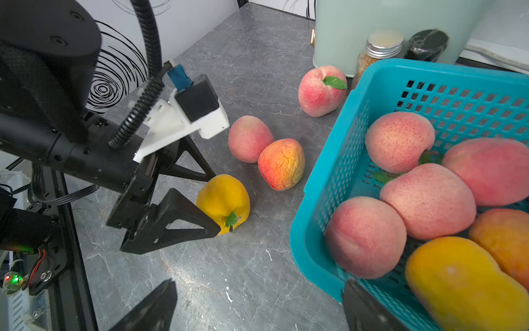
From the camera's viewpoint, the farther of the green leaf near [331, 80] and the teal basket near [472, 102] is the green leaf.
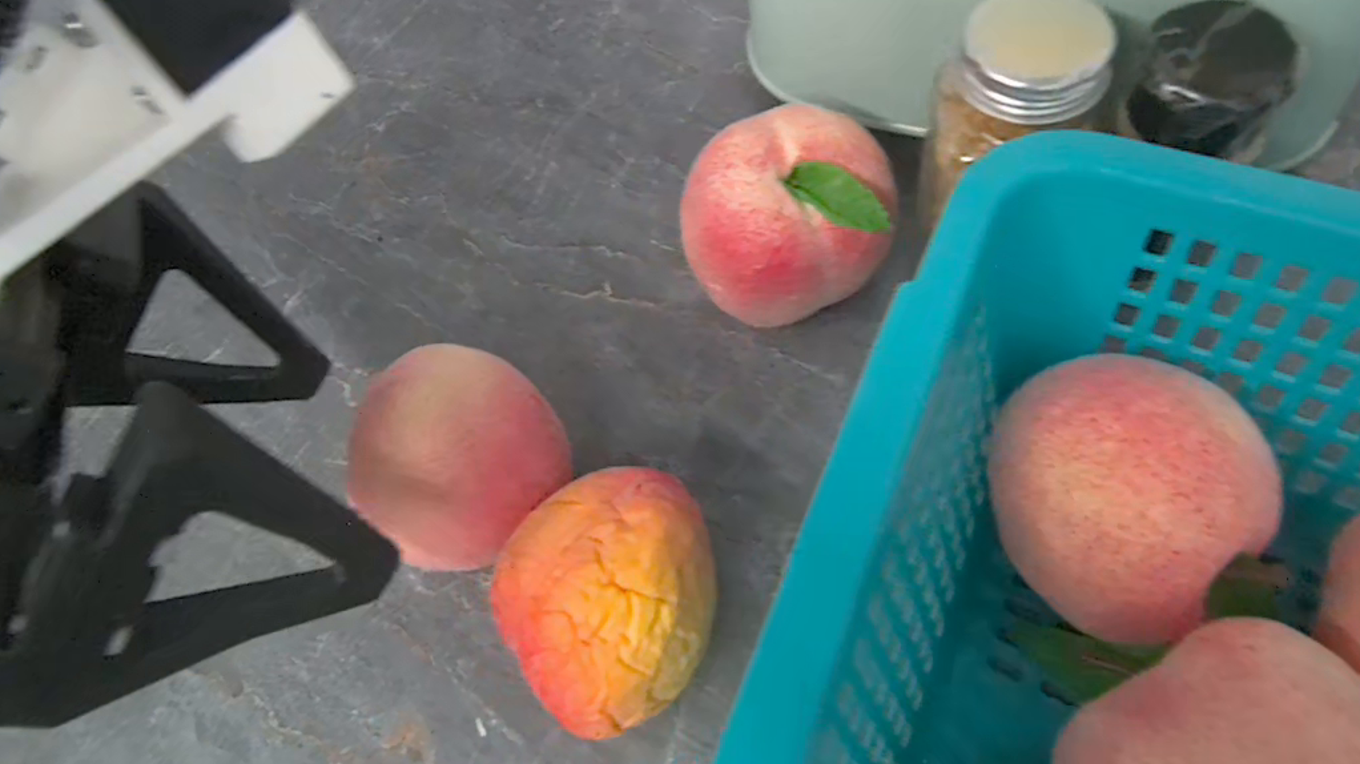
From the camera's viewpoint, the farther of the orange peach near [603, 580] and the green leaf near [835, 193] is the green leaf.
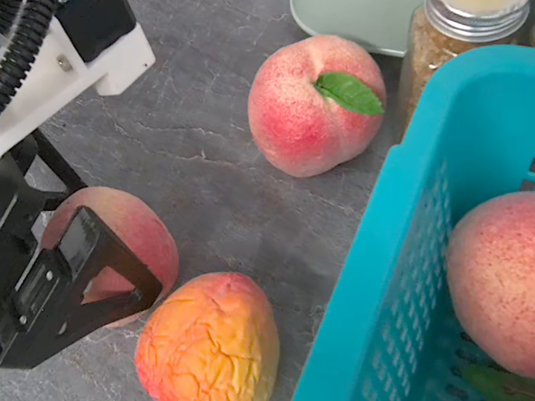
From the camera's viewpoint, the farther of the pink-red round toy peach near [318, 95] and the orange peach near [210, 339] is the pink-red round toy peach.
